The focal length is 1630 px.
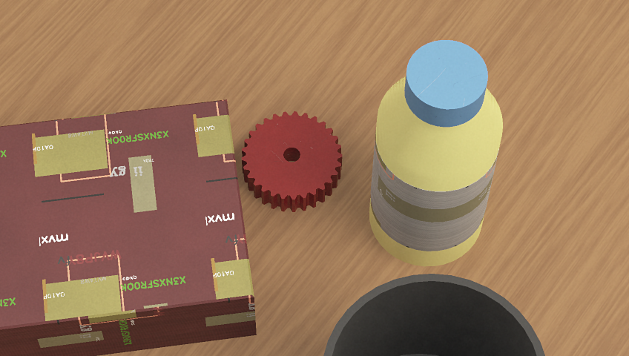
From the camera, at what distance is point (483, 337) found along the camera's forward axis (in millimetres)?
631

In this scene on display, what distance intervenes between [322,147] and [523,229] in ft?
0.30

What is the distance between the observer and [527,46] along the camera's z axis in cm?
74.1

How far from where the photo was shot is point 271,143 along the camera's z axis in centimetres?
70.2

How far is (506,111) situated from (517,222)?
55 millimetres

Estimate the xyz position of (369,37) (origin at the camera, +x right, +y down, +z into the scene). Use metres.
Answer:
(0.025, -0.064, 0.742)

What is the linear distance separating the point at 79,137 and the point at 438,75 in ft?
0.53

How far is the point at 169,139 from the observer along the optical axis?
2.199 ft

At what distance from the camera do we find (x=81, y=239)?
2.127ft

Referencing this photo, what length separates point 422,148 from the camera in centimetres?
61.2

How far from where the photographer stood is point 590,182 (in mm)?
708

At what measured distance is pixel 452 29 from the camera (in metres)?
0.74

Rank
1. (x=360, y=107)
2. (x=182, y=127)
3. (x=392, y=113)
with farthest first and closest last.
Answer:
(x=360, y=107), (x=182, y=127), (x=392, y=113)

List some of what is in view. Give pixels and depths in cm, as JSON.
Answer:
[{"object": "bottle", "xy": [435, 156], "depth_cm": 61.3}]

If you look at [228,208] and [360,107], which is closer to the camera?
[228,208]

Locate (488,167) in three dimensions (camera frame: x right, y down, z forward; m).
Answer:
(0.067, -0.004, 0.629)

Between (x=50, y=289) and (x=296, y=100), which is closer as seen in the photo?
(x=50, y=289)

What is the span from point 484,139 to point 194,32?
181 mm
